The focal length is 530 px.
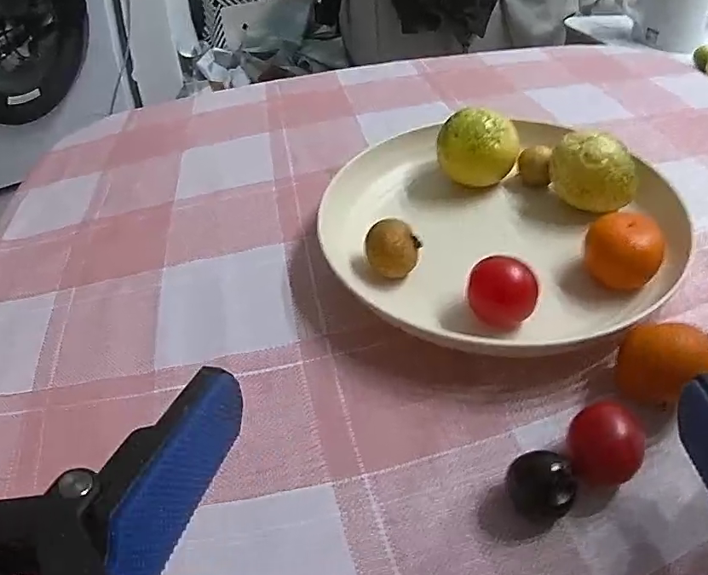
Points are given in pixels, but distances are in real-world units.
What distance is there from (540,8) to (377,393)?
3.949 ft

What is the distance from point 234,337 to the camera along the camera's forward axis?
25.2cm

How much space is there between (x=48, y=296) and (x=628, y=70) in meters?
0.551

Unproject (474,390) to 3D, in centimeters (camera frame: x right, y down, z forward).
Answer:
(4.9, 4.4, 21.3)

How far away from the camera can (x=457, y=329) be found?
233 mm

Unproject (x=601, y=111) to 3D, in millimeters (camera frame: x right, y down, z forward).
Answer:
(206, -147, 387)

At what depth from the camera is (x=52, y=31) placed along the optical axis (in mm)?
1144

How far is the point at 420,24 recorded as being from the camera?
1058mm

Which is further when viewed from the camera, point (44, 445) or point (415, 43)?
point (415, 43)

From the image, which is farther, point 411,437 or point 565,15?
point 565,15

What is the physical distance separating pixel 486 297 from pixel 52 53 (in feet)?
4.696

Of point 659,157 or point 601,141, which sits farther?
point 659,157

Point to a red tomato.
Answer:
[605, 443]

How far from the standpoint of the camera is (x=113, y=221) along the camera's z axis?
1.112 ft

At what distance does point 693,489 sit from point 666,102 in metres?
0.375

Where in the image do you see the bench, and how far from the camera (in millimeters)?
(148, 284), 287 millimeters

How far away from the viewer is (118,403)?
0.745 feet

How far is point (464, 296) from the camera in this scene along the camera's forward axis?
24.8 cm

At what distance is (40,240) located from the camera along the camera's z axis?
0.333 metres
